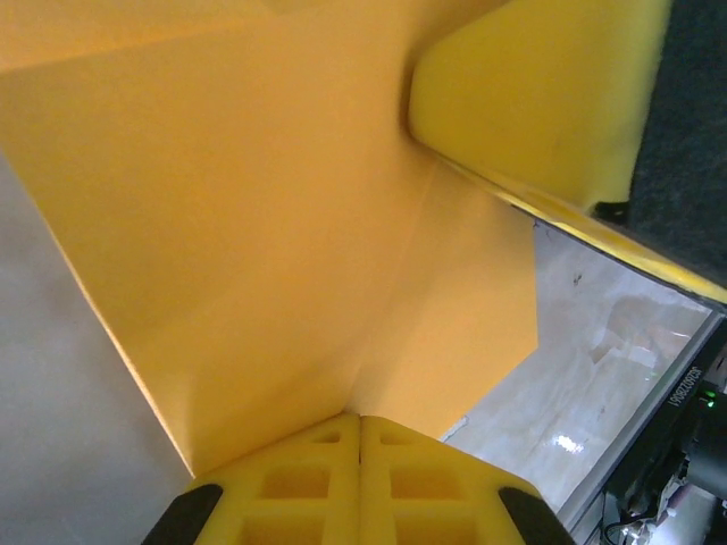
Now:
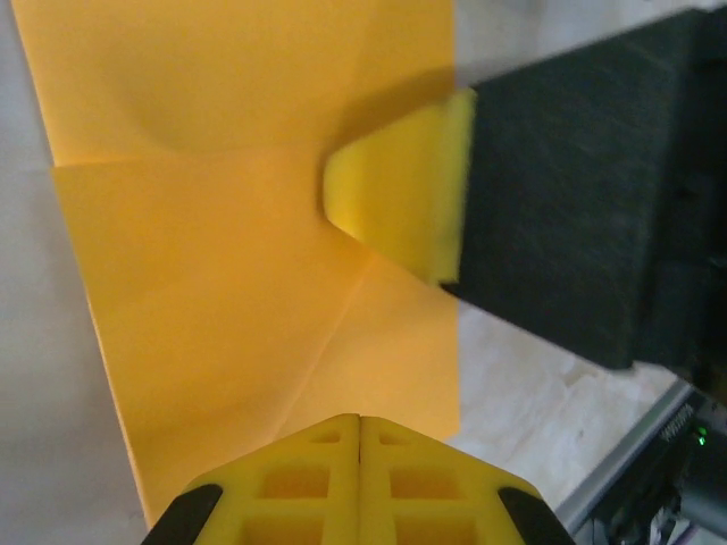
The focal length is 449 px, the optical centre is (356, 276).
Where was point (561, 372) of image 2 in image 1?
[591, 348]
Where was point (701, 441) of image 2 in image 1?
[710, 404]
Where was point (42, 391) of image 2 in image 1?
out of view
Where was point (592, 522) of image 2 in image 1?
[603, 495]
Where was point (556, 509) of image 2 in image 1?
[574, 488]
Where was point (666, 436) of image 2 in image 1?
[674, 401]
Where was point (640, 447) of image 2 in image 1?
[651, 415]
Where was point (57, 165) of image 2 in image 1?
out of view
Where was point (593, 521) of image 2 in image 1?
[605, 494]
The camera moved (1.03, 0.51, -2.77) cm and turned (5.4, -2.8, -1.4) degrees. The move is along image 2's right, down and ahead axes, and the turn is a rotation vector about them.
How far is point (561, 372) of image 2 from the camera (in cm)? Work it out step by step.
Match in image 1: (591, 348)
Lens distortion: small
With the camera's turn undone = (591, 348) rotated by (-5.4, 2.8, 1.4) degrees = (623, 401)
Shift in x = 623 − 561 = 62 px
Pixels from centre = 623 − 356 = 267 px
Depth = (focal length × move right − pixels from centre × move ahead) / shift = (449 × 1.03 − 267 × (-2.77)) / 62 = (462.47 − (-739.59)) / 62 = 1202.06 / 62 = 19.4 cm
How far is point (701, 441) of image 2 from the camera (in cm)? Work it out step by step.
Match in image 1: (710, 404)
Lens distortion: small
With the camera's turn undone = (710, 404) rotated by (-5.4, 2.8, 1.4) degrees = (756, 467)
Shift in x = 756 − 701 = 55 px
Pixels from centre = 756 − 356 = 400 px
Depth = (focal length × move right − pixels from centre × move ahead) / shift = (449 × 1.03 − 400 × (-2.77)) / 55 = (462.47 − (-1108)) / 55 = 1570.47 / 55 = 28.6 cm
